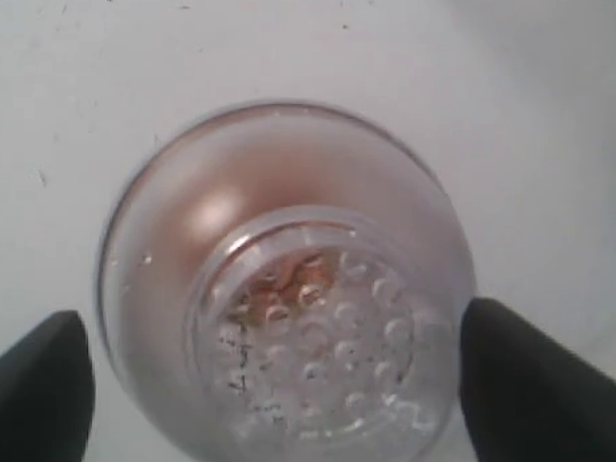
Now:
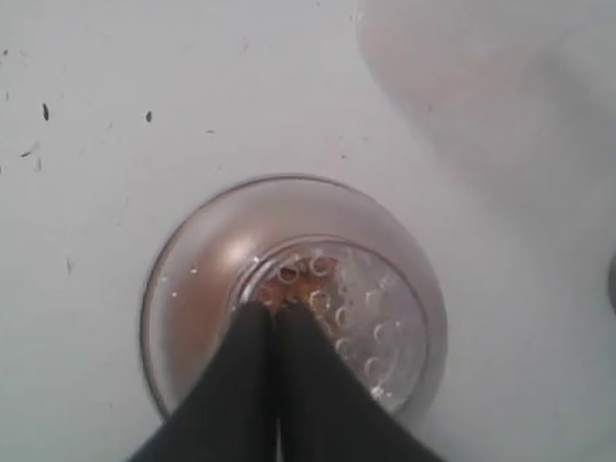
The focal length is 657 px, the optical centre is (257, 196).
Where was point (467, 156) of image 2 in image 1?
[494, 14]
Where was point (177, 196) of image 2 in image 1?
[154, 90]
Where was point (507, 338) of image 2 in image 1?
[534, 221]
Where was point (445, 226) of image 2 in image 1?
[467, 101]
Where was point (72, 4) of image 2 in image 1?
out of view
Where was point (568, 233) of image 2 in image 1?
[610, 97]
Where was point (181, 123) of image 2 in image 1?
[150, 0]
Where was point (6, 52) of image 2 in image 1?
out of view
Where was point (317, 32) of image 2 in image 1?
out of view
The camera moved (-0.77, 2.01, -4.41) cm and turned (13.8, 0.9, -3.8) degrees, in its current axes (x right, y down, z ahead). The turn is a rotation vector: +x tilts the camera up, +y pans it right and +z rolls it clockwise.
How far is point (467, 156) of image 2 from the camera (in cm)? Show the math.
In image 1: (494, 14)
Lens distortion: small
With the camera's turn undone = (494, 14) rotated by (-13.8, -0.9, 3.8) degrees = (481, 192)
Shift in y = 192 - 156 = 36 px
Pixels from centre = 192 - 196 = -4 px
Depth = (focal length * move down - pixels from centre * move ahead) / shift = (657 * 2.01 - (-4) * (-4.41)) / 36 = (1320.57 - 17.64) / 36 = 1302.93 / 36 = 36.2 cm
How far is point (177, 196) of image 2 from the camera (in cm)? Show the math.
In image 1: (154, 90)
Lens distortion: small
With the camera's turn undone = (154, 90) rotated by (-13.8, -0.9, 3.8) degrees = (146, 242)
Shift in y = 242 - 196 = 46 px
Pixels from centre = 242 - 196 = 46 px
Depth = (focal length * move down - pixels from centre * move ahead) / shift = (657 * 2.01 - 46 * (-4.41)) / 46 = (1320.57 - (-202.86)) / 46 = 1523.43 / 46 = 33.1 cm
